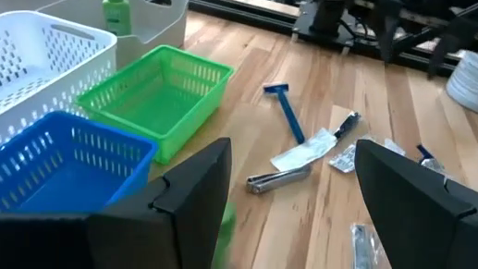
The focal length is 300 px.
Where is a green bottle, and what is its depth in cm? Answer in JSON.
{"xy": [115, 4], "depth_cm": 44.7}
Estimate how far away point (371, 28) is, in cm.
40.3
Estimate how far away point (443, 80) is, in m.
0.592
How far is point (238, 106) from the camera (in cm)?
42.8
